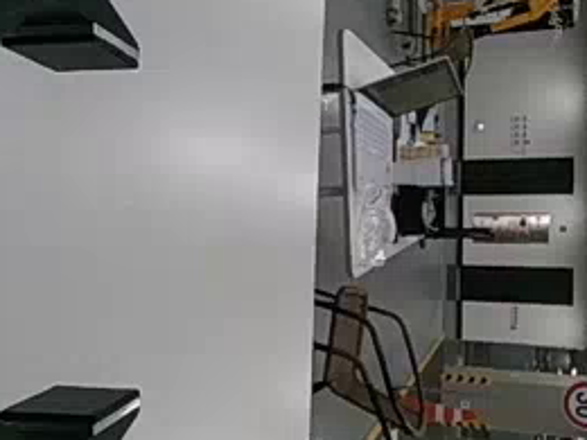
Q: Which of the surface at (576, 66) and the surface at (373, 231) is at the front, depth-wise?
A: the surface at (373, 231)
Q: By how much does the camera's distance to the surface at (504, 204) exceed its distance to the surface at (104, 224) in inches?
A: ~379.3 inches
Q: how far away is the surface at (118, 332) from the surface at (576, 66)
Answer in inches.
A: ~442.1 inches
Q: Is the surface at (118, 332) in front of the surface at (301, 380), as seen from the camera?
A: yes
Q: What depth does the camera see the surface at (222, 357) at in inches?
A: ~19.2 inches
